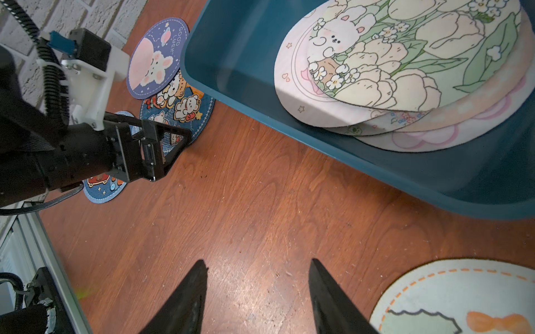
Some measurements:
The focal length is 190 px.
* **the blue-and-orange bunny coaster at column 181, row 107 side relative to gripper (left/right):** left
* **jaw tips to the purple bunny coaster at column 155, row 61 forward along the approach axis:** 0.362 m
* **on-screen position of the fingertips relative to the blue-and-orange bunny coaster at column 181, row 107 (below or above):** below
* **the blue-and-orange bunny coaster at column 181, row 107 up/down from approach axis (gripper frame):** up 0.026 m
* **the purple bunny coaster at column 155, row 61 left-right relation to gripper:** left
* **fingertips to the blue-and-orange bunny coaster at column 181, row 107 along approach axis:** 0.268 m
